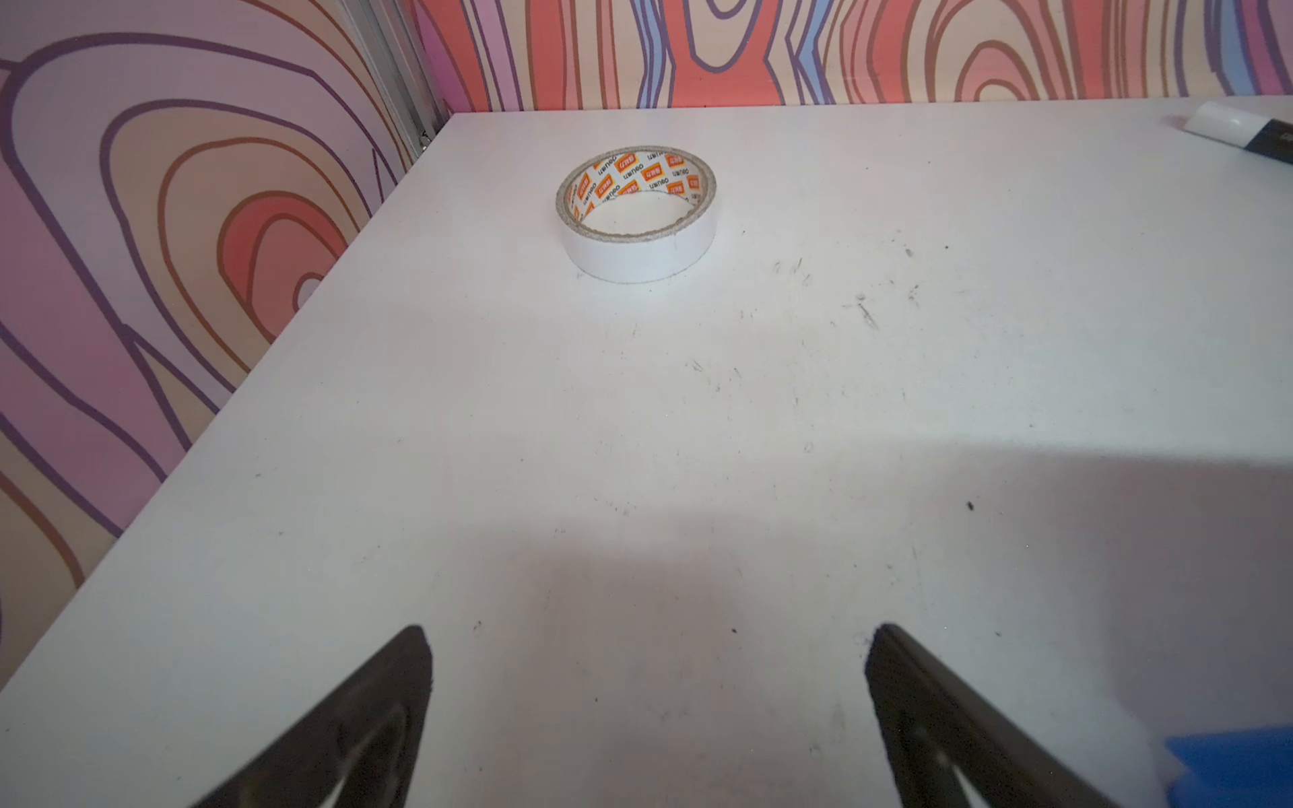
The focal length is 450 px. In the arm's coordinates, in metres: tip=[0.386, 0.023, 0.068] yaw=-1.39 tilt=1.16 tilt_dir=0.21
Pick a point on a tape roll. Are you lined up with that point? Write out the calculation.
Tape roll: at (617, 256)
Going straight down, the gripper lands at: (660, 702)
Offset right in the image ≈ -0.017 m
Offset up in the image ≈ 0.180 m
Image right, in the arm's axes = (cos(yaw), sin(yaw)) = (cos(-1.39), sin(-1.39)) = (0.180, -0.984)
Image up, in the arm's axes = (-sin(yaw), cos(yaw)) = (0.984, 0.180)
Move = offset right × image right + offset up × image up = -0.017 × (0.180, -0.984) + 0.180 × (0.984, 0.180) = (0.174, 0.049) m
Target = tip + move = (0.386, 0.023) + (0.174, 0.049) = (0.560, 0.072) m
Distance to move = √(0.174² + 0.049²) = 0.181 m
Lined up (within 0.02 m)? 0.181 ≥ 0.02, so no
